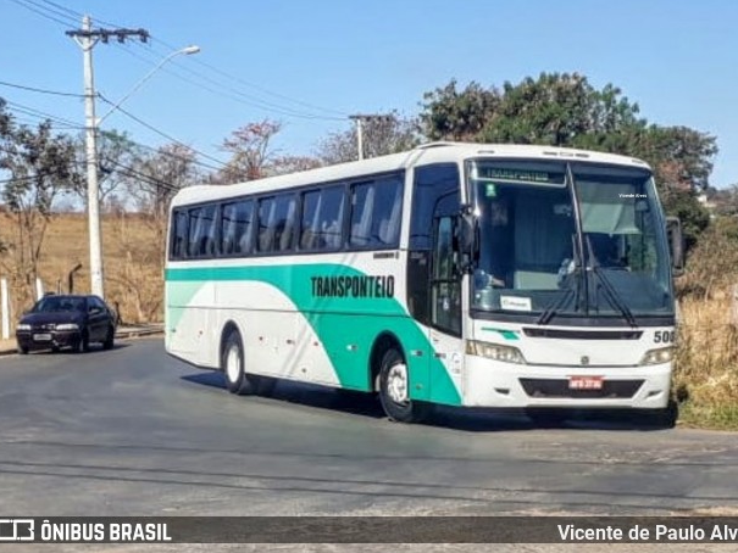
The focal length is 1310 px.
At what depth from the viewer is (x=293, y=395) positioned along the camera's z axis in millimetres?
21429

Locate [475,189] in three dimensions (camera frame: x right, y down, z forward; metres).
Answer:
(1.19, -0.98, 14.72)

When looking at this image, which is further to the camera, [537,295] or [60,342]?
[60,342]

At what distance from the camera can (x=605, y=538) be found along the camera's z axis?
8.65m

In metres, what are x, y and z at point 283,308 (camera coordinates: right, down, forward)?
(-1.26, 0.48, 19.41)

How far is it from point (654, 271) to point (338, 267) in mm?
4478

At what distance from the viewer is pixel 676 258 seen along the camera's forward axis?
15190 mm

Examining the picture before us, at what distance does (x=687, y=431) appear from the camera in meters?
15.3

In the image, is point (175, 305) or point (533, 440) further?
point (175, 305)

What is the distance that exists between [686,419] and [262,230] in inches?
285

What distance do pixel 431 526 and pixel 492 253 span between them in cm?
583

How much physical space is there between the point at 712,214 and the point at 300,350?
31212mm

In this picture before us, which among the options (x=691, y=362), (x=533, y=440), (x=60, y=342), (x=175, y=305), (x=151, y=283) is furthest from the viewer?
(x=151, y=283)

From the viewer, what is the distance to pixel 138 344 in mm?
37540

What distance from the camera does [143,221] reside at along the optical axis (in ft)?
226

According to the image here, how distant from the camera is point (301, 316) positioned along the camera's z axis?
18818 millimetres

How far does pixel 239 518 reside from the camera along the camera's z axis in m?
9.54

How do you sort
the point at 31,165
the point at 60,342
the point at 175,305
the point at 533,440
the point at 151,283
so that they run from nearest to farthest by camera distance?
the point at 533,440 < the point at 175,305 < the point at 60,342 < the point at 31,165 < the point at 151,283

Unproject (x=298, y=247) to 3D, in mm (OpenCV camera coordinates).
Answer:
(-1021, -414, 18960)

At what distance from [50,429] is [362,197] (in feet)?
16.1

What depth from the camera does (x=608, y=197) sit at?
15.2 meters

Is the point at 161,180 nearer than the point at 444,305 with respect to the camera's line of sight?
No

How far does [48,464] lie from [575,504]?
211 inches
